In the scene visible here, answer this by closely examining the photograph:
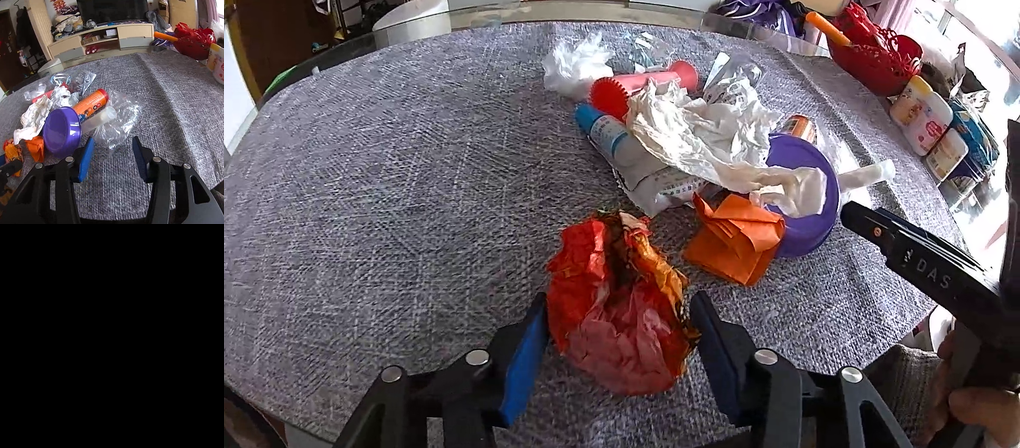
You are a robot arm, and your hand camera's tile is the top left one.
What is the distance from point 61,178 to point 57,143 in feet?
0.250

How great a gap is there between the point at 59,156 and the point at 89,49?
5.215ft

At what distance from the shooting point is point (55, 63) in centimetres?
105.1

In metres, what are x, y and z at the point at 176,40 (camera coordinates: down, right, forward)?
(-0.258, 0.230, 0.262)

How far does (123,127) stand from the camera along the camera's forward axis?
0.436ft

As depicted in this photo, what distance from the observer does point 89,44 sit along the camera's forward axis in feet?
4.287

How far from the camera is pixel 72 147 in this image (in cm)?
11.9

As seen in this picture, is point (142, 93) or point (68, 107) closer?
point (68, 107)

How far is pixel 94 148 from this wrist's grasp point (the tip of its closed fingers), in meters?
0.026

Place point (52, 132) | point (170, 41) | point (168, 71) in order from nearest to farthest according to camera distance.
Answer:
point (52, 132) → point (168, 71) → point (170, 41)

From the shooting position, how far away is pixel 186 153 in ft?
0.331

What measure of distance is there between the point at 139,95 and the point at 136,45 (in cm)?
136.1

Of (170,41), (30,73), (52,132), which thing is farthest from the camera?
(30,73)

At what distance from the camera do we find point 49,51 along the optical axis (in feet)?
3.793

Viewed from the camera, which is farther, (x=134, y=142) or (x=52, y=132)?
(x=52, y=132)

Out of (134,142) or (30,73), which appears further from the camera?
(30,73)

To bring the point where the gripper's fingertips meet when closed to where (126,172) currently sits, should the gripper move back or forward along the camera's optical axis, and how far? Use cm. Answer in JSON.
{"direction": "back", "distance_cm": 2.2}

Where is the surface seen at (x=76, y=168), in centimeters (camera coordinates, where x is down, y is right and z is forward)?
(4.2, -2.7, 6.8)

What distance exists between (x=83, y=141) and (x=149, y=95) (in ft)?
0.439

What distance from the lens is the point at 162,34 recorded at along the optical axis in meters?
0.267

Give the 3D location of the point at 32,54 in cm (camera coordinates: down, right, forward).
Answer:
(-111.6, -151.5, 137.9)

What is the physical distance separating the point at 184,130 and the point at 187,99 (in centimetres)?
7.5

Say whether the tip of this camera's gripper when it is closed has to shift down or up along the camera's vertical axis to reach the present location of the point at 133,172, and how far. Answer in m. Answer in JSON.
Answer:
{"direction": "down", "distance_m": 0.031}

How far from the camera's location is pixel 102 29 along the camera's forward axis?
1143mm

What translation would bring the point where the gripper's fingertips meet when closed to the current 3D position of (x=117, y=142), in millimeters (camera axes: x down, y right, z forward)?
(1, 6, 2)

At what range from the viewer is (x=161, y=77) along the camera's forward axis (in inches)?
8.22

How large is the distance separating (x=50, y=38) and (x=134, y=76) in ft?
5.628
